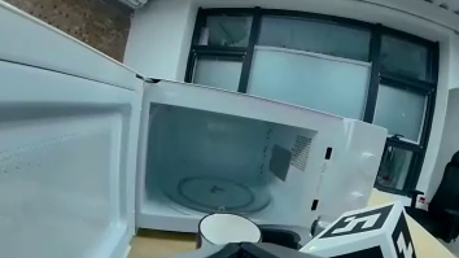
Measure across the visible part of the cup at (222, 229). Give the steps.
Physical span ≈ 7.1 cm
Opposite edges: (197, 232), (257, 227)
Span in the image = √((257 − 197)² + (232 − 227)²) = 60 px
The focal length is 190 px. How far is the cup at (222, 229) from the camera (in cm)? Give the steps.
Distance = focal length × physical span / span in the image = 190 × 7.1 / 60 = 22.5 cm
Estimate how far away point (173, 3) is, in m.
2.57
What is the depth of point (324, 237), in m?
0.12
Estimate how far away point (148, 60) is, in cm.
278.8
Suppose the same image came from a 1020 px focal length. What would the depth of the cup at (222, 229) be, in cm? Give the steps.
Distance = focal length × physical span / span in the image = 1020 × 7.1 / 60 = 120.7 cm
